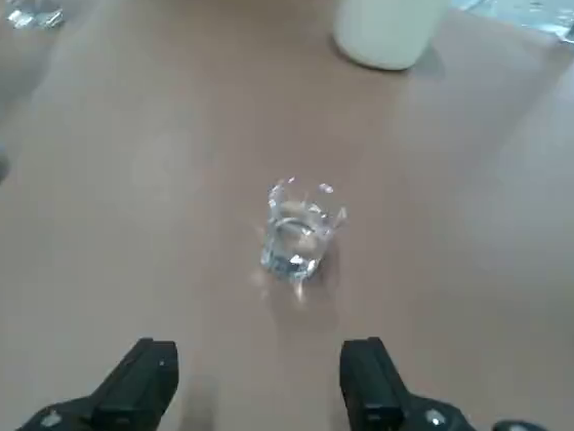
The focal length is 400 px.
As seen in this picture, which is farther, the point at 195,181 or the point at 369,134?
the point at 369,134

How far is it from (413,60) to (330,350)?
0.422 metres

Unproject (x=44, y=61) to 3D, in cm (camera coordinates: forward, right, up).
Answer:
(39.6, -24.3, 15.5)

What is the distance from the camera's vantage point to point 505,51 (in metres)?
0.676

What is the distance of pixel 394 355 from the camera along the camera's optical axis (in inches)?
10.42

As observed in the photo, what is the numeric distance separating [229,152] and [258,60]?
0.180 m

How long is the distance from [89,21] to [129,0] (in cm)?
7.8

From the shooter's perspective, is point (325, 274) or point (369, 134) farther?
point (369, 134)

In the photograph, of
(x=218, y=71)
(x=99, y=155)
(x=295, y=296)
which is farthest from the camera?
(x=218, y=71)

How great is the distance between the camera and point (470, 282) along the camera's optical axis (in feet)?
1.055

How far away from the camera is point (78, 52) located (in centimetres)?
41.7

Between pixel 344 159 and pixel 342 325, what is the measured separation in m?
0.179

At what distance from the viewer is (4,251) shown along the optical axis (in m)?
0.255

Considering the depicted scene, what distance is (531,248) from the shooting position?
14.35 inches

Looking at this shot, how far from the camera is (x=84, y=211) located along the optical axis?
288mm

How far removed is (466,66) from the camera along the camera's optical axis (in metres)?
0.603

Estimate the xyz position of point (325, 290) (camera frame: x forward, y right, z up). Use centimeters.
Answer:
(28.7, 2.8, -5.5)
